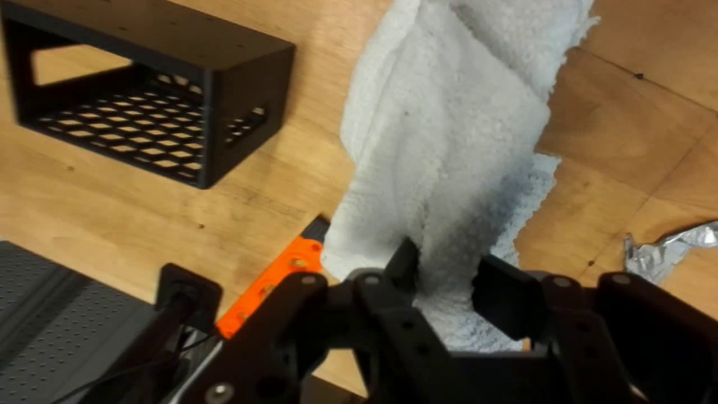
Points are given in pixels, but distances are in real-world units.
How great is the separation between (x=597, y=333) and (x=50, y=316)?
1343 mm

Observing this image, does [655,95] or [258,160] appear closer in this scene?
[655,95]

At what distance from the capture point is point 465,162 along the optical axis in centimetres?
13.3

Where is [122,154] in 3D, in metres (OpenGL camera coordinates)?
(-0.156, 0.033, -0.269)

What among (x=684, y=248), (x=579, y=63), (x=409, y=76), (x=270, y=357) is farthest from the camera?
(x=684, y=248)

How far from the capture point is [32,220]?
0.494 metres

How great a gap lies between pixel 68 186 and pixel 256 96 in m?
0.303

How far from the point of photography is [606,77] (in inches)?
12.05

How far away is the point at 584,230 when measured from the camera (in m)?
0.366

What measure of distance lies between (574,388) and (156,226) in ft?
1.546

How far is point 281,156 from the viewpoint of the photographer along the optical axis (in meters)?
0.391

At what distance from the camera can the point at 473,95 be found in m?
0.134

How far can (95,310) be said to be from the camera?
1156 mm

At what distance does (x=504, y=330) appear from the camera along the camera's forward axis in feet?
0.348

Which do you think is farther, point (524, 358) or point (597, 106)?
point (597, 106)

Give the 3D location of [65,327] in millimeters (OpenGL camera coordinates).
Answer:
(-780, -325, -1089)

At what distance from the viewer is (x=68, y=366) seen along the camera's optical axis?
3.398 feet

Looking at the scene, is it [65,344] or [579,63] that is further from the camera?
[65,344]

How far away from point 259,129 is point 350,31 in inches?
4.17

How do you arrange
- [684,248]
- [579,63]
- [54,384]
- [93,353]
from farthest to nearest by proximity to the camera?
[93,353] → [54,384] → [684,248] → [579,63]

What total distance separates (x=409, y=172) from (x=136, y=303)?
51.62 inches

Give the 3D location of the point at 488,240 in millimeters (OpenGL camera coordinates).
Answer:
(42, -12, -136)

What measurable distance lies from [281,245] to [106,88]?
0.698 feet
